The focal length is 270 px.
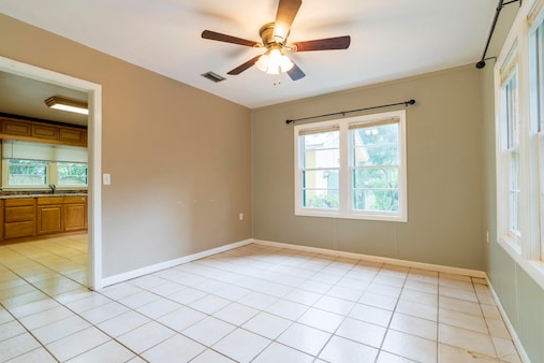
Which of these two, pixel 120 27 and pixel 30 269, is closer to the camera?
pixel 120 27

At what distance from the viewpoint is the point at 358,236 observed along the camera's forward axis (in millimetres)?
4023

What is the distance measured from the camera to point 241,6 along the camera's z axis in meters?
2.17

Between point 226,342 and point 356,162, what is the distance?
3.06 meters

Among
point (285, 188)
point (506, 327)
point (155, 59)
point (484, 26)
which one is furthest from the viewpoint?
point (285, 188)

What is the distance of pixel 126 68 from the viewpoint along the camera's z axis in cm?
309

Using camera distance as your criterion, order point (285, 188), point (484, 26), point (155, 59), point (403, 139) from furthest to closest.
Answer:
1. point (285, 188)
2. point (403, 139)
3. point (155, 59)
4. point (484, 26)

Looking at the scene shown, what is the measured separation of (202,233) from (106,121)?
6.67 ft

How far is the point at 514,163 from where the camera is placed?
218 cm

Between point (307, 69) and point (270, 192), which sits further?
point (270, 192)

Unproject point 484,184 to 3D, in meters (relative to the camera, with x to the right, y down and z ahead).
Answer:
(2.38, 0.03, 3.11)

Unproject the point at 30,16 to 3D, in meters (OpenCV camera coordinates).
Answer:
(-2.11, -1.44, 2.24)

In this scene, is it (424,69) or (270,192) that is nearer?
(424,69)

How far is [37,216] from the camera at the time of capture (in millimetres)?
5155

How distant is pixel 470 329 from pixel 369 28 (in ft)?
8.79

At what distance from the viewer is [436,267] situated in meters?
3.50

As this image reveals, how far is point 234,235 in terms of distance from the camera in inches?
185

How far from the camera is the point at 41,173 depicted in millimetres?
5903

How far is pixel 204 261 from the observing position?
153 inches

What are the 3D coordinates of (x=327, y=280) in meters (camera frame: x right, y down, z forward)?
(0.63, 1.14, 3.13)

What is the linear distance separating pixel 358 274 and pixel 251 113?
11.0 ft

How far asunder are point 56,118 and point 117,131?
3.68 metres

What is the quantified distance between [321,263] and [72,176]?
6.30 meters
